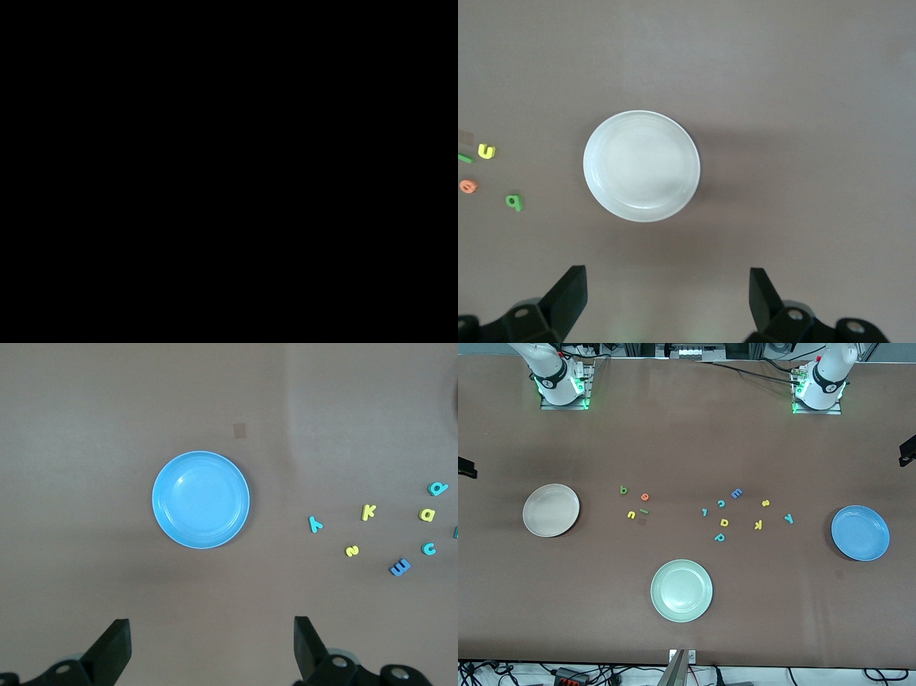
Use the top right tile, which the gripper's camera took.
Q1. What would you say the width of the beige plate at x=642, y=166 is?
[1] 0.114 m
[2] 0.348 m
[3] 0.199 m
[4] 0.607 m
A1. 3

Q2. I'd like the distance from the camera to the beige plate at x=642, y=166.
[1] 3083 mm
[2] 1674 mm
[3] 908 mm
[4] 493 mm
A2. 4

